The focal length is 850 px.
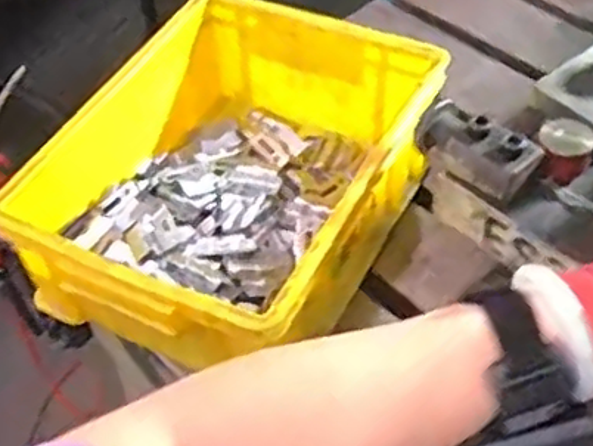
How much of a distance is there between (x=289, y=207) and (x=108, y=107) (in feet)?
0.617

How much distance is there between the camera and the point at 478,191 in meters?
0.620

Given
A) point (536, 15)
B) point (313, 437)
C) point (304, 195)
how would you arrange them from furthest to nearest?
1. point (536, 15)
2. point (304, 195)
3. point (313, 437)

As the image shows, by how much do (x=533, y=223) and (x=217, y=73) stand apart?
412 millimetres

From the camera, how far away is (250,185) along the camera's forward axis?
0.742 metres

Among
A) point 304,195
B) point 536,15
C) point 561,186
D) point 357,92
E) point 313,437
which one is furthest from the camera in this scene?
point 536,15

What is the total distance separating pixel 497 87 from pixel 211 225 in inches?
16.73

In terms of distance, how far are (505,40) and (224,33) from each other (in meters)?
0.382

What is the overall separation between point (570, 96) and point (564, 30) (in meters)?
0.389

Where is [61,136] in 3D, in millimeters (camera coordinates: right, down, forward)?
(-200, -73, 715)

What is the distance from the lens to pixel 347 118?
0.876 m

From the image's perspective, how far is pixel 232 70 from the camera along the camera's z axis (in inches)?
35.18

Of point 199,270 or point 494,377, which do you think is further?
point 199,270

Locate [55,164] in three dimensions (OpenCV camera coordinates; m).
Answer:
(-0.203, -0.049, 0.710)

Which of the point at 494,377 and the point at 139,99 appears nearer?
the point at 494,377

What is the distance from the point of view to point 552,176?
64.4 centimetres

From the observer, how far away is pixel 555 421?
0.406 meters

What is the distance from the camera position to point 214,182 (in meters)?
0.751

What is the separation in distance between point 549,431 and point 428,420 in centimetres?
7.7

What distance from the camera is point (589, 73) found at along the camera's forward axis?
696 millimetres

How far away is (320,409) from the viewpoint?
1.205 feet

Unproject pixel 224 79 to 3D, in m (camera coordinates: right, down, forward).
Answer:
(-0.076, -0.153, 0.902)

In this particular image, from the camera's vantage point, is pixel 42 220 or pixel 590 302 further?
pixel 42 220
